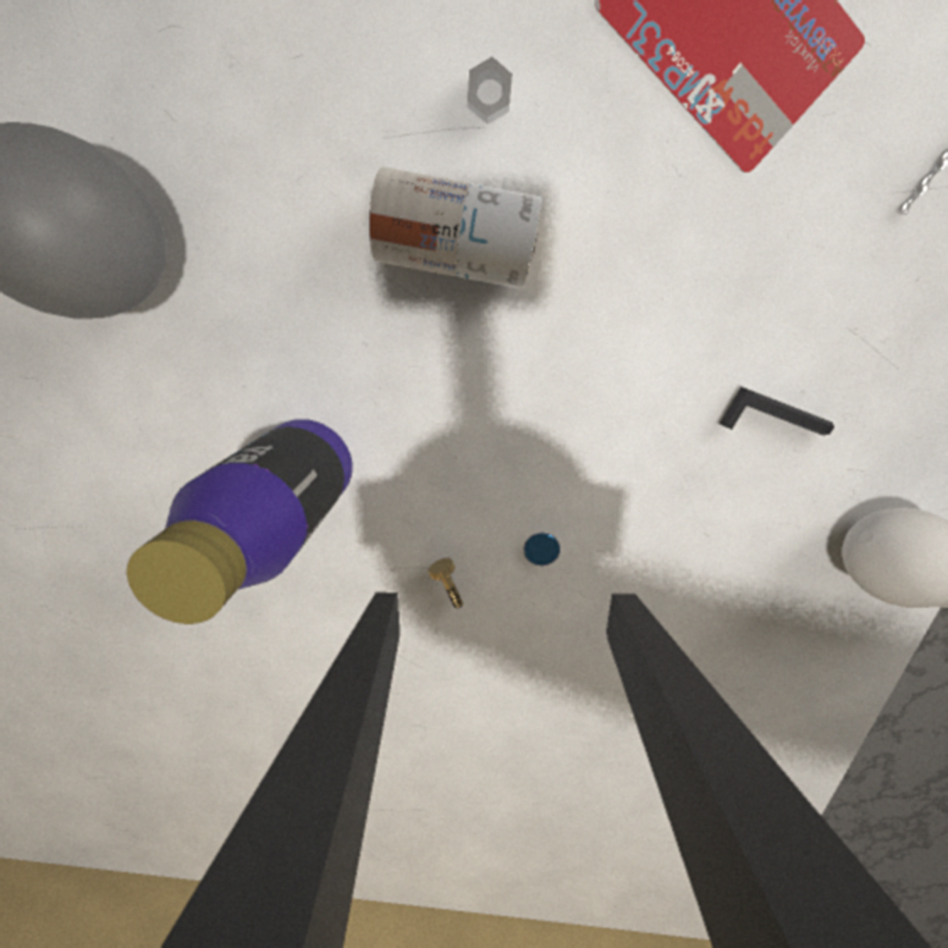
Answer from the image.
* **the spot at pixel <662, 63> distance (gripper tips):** 20.7 cm
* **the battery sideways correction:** 1.6 cm to the left
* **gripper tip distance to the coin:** 11.8 cm
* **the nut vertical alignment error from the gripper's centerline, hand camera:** 15.9 cm up
